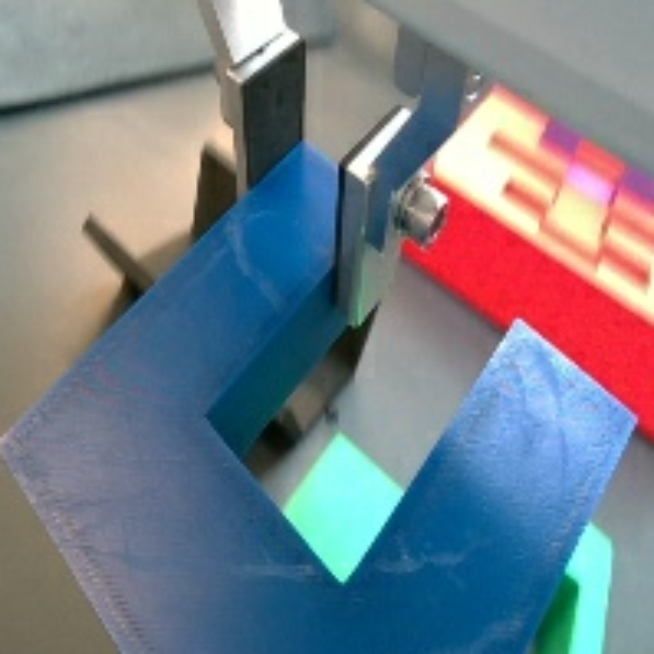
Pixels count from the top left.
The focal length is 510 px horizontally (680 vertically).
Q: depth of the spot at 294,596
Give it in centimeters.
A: 9.7 centimeters
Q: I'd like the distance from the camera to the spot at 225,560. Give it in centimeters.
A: 10.0 centimeters
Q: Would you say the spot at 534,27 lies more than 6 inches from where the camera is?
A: No
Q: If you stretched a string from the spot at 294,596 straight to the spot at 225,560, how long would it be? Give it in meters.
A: 0.015 meters
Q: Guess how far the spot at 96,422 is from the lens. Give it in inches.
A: 4.4 inches
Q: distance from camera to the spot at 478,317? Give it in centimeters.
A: 36.6 centimeters
